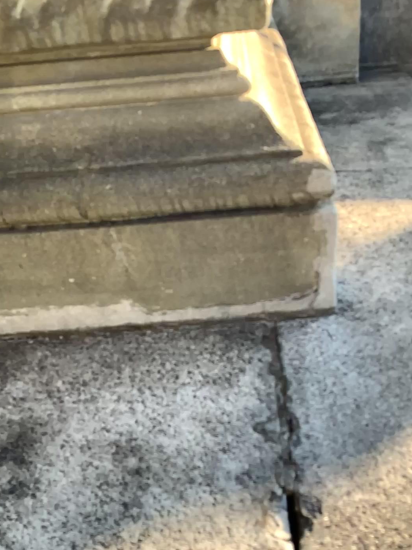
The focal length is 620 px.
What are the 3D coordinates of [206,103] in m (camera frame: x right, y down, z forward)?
(0.00, -0.34, 1.22)

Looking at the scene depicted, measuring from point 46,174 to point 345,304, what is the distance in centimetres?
66

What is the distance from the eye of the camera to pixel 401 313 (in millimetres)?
1276

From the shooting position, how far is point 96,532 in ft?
3.05

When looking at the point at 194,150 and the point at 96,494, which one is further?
the point at 194,150

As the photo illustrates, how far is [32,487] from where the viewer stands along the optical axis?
39.8 inches

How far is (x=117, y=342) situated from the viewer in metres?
1.30

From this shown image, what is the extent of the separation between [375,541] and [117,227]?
27.7 inches

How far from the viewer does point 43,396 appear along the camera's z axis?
1189mm

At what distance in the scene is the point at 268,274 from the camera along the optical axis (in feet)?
4.10

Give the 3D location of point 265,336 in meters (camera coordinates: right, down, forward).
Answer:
(0.12, 0.12, 1.26)

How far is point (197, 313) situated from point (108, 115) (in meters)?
0.44

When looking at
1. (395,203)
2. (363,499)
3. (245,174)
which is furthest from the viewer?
(395,203)

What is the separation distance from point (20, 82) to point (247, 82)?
454 mm

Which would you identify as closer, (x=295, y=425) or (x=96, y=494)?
(x=96, y=494)

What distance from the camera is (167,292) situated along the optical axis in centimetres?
128

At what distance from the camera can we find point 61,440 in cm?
109

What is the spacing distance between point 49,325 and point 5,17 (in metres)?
0.60

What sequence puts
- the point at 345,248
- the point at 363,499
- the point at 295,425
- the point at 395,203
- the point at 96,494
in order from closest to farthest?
the point at 363,499 → the point at 96,494 → the point at 295,425 → the point at 345,248 → the point at 395,203

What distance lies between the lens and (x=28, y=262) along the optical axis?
1.25 meters

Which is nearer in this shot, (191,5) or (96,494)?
(96,494)

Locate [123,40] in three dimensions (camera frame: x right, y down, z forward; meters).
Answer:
(-0.15, -0.42, 1.12)

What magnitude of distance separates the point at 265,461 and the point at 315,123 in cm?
163
